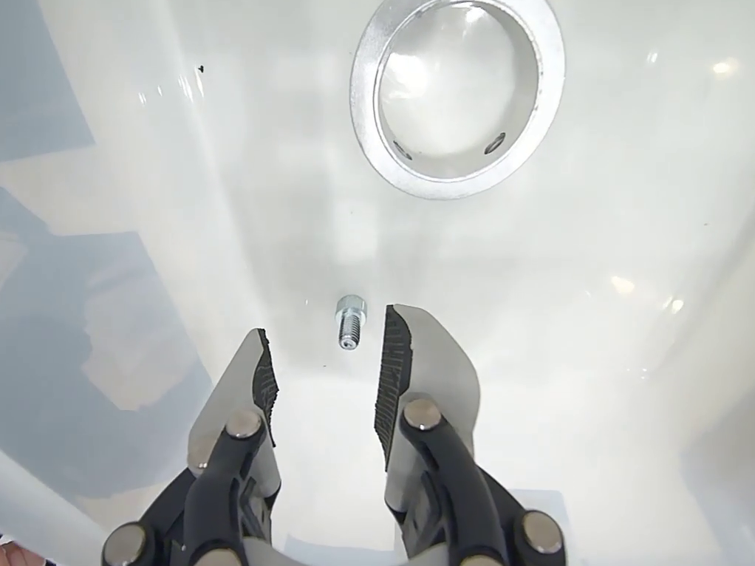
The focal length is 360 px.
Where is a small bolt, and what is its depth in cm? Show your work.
Pixel: (349, 321)
Opposite edges: (345, 349), (354, 294)
Size in pixels = sqrt((354 - 345)^2 + (349 - 294)^2) = 56 px
Actual size: about 2.2 cm
Distance = focal length * actual size / size in pixels = 360 * 2.2 / 56 = 14.1 cm
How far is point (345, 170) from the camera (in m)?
0.11
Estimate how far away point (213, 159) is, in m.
0.11
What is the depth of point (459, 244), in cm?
11.9
